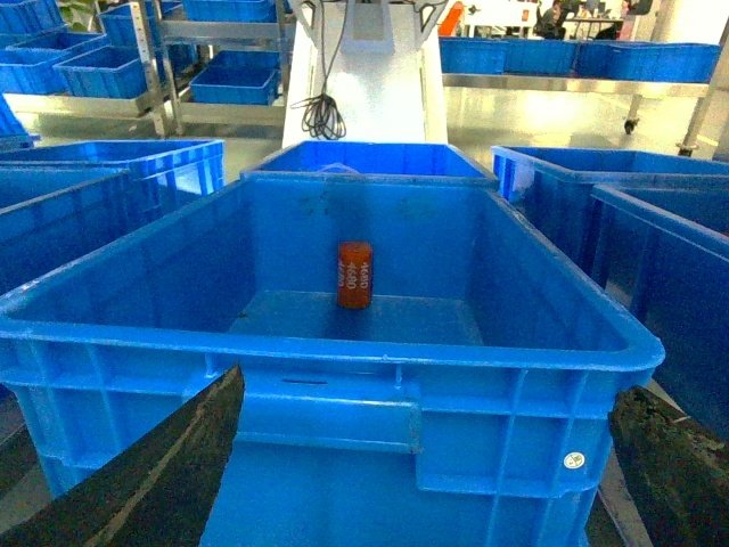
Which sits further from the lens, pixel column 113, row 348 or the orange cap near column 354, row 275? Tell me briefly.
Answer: Farther: the orange cap near column 354, row 275
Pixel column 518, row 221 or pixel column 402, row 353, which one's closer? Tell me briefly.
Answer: The nearer one is pixel column 402, row 353.
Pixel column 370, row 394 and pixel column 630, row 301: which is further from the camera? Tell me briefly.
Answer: Farther: pixel column 630, row 301
